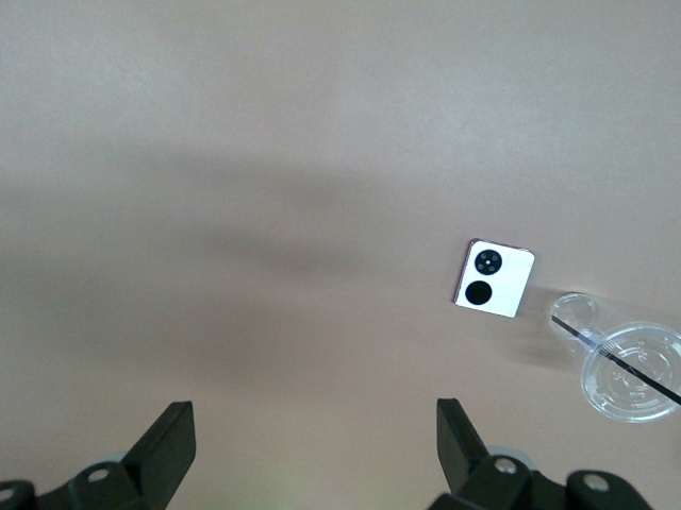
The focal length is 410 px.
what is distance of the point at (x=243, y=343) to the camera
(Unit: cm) 57.1 cm
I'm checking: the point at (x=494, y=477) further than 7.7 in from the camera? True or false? false
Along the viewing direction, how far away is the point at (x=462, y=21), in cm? 43.7 cm
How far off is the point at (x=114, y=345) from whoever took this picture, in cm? 59.8 cm
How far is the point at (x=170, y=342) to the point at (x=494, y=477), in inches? 22.3 in
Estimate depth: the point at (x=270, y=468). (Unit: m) 0.621 m
